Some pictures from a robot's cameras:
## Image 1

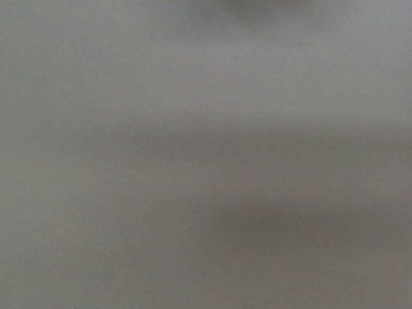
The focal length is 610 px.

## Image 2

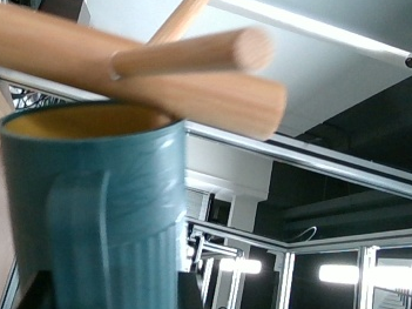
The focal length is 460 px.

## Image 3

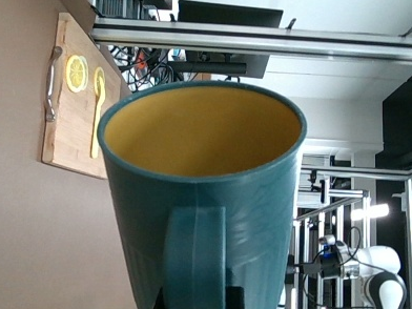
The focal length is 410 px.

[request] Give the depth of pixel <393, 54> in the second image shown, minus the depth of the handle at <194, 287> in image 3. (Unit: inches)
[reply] 124.2 in.
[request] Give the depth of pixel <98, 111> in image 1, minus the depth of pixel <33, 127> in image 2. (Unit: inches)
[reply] 16.5 in.
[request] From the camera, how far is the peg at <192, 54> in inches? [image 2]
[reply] About 5.0 in.
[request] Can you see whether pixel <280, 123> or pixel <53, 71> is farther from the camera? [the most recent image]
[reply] Pixel <53, 71>.
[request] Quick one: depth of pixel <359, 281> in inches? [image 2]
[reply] About 60.7 in.
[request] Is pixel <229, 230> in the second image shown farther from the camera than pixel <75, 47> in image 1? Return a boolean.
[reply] True
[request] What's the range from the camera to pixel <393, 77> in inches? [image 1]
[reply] About 21.5 in.
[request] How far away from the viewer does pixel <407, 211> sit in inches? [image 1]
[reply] About 22.6 in.
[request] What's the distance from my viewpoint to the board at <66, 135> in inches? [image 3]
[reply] About 26.3 in.
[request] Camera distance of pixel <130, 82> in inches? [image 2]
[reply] About 6.5 in.
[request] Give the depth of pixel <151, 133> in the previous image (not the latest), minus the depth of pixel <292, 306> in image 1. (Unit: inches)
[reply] -18.3 in.
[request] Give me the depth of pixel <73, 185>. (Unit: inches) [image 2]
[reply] About 5.6 in.
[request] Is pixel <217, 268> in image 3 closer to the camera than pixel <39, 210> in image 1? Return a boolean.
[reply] True
